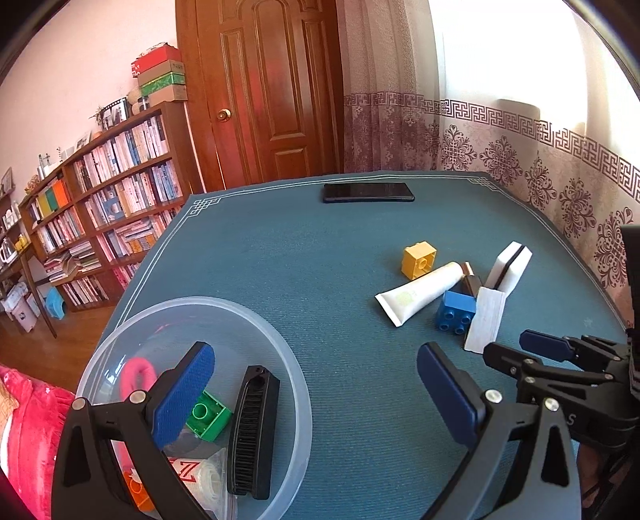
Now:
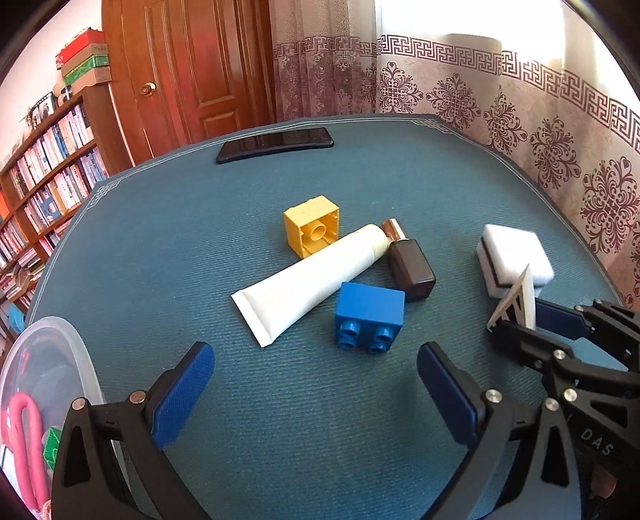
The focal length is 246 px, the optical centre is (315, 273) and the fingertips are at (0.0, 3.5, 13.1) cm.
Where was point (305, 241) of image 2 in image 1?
[416, 269]
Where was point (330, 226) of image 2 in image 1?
[429, 261]
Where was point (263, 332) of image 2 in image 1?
[396, 319]
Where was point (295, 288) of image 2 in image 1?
[414, 294]
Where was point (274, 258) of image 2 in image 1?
[393, 278]
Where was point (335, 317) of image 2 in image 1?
[438, 311]
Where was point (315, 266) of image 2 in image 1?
[425, 282]
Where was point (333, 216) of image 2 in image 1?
[432, 255]
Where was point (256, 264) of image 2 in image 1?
[381, 281]
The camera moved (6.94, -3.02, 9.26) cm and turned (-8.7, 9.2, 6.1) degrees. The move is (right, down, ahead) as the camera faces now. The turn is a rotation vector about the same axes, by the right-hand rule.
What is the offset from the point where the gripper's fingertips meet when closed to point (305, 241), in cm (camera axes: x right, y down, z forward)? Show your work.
Same point in image 1: (416, 269)
Lens distortion: too large to triangulate
Depth ≈ 16.3 cm
Right of the camera = (x − centre x) × depth / focal length = (305 − 315) × 16.3 / 246 = -0.7 cm
Down from the camera = (y − centre y) × depth / focal length = (241 − 273) × 16.3 / 246 = -2.1 cm
Offset = (right, down, depth) − fingertips = (-0.7, -2.1, 16.3) − (0.0, 3.5, 13.1) = (-0.7, -5.6, 3.2) cm
Would the fingertips close on that exact spot? no
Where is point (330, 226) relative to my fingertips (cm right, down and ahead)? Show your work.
Same point in image 1: (429, 261)
Lens distortion: too large to triangulate
Depth ≈ 16.5 cm
Right of the camera = (x − centre x) × depth / focal length = (330 − 315) × 16.5 / 246 = 1.0 cm
Down from the camera = (y − centre y) × depth / focal length = (226 − 273) × 16.5 / 246 = -3.2 cm
Offset = (right, down, depth) − fingertips = (1.0, -3.2, 16.5) − (0.0, 3.5, 13.1) = (1.0, -6.7, 3.4) cm
Would the fingertips close on that exact spot? no
